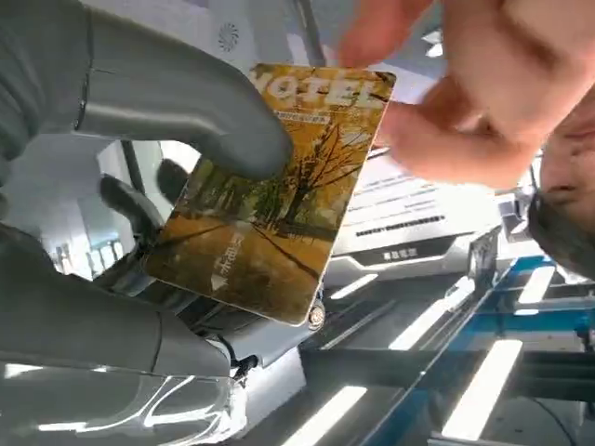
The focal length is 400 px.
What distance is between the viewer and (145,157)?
3522 millimetres

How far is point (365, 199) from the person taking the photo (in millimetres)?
8181

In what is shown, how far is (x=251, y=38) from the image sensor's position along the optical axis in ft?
4.248

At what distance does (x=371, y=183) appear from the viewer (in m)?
8.056
